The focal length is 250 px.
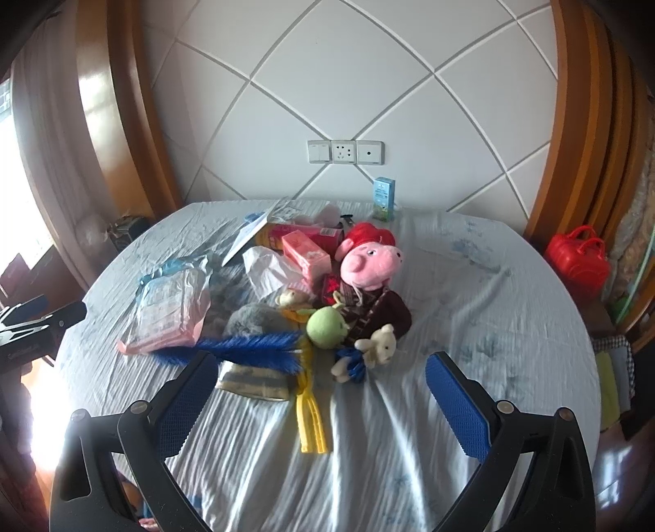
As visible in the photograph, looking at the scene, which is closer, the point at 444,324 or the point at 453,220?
the point at 444,324

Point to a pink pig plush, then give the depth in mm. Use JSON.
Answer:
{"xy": [371, 262], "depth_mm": 416}

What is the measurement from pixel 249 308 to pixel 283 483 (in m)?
0.28

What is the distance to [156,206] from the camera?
939 millimetres

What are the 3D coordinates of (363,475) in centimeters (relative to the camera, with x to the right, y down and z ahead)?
(5.5, 26.5, 26.3)

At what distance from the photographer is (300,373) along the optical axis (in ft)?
1.13

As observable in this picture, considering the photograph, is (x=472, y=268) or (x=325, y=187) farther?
(x=325, y=187)

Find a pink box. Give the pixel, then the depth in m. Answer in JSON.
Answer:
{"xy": [307, 251], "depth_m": 0.475}

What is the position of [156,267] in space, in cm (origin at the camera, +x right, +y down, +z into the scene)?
(-48.4, -3.5, 62.7)

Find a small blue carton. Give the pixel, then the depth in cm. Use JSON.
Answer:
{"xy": [384, 198], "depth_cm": 64.0}

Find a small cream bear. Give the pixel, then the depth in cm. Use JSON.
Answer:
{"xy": [379, 348], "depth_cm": 35.5}

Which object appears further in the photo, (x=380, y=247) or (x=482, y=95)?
(x=482, y=95)

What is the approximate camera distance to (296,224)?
2.002 ft

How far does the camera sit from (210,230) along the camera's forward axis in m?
0.73

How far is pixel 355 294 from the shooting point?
1.404ft

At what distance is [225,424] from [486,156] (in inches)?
39.52

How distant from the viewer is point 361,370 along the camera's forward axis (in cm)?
35.0

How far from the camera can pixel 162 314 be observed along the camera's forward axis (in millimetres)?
456

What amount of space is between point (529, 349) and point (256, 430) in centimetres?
51.1

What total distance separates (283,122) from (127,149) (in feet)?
2.22

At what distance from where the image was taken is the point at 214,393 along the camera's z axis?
36.6 cm

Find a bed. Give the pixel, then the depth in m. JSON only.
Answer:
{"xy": [471, 294], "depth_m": 0.468}

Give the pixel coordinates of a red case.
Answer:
[577, 262]
